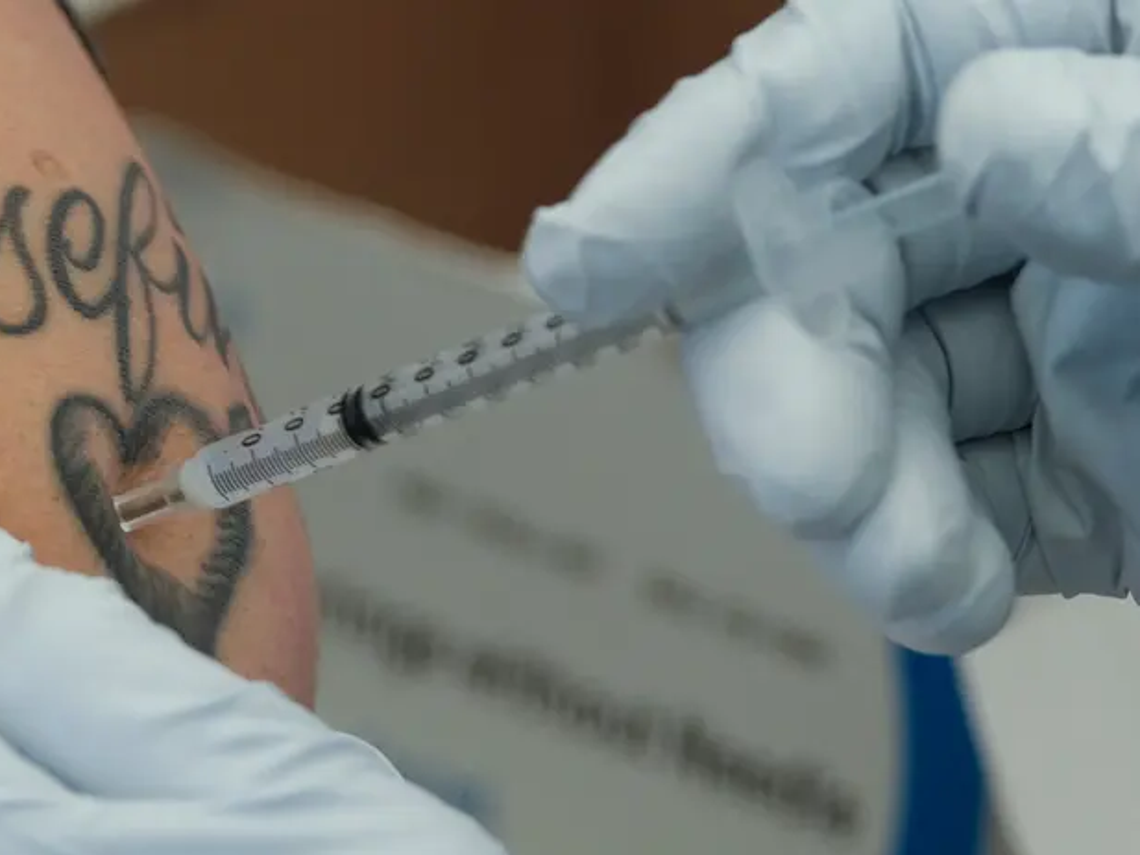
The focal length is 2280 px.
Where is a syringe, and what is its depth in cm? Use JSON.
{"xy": [544, 348], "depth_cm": 30.0}
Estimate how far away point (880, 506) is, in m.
0.282
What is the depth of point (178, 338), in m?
0.301
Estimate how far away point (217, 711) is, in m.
0.258
